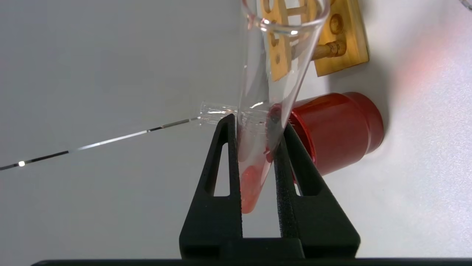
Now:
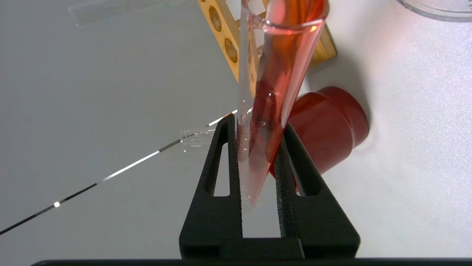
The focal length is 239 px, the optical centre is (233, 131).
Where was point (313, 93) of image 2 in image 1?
[338, 94]
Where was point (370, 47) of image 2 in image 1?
[406, 57]
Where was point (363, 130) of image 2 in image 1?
[378, 137]
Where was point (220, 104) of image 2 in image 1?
[232, 95]
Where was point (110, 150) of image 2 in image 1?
[114, 114]
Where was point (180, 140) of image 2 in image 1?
[188, 120]
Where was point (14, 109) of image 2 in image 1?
[27, 51]
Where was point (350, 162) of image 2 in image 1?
[354, 170]
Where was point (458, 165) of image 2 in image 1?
[469, 181]
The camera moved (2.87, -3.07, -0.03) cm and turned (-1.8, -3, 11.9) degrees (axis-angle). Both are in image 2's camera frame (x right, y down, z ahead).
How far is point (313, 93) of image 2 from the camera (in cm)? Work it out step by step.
Same point in image 1: (338, 94)
Lens distortion: small
Without the rotation = (338, 94) rotated by (1.8, 3, -11.9) degrees = (343, 62)
Parallax in y = 62 - 93 = -31 px
Pixels from centre = 62 - 131 = -69 px
Depth = (focal length · move down - pixels from centre · move ahead) / parallax = (239 · (-3.07) - (-69) · (-0.03)) / (-31) = (-733.73 - 2.07) / (-31) = -735.8 / (-31) = 23.7 cm
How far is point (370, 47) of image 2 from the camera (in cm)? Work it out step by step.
Same point in image 1: (406, 57)
Lens distortion: small
Without the rotation = (406, 57) rotated by (1.8, 3, -11.9) degrees = (407, 8)
Parallax in y = 8 - 47 = -39 px
Pixels from centre = 8 - 131 = -123 px
Depth = (focal length · move down - pixels from centre · move ahead) / parallax = (239 · (-3.07) - (-123) · (-0.03)) / (-39) = (-733.73 - 3.69) / (-39) = -737.42 / (-39) = 18.9 cm
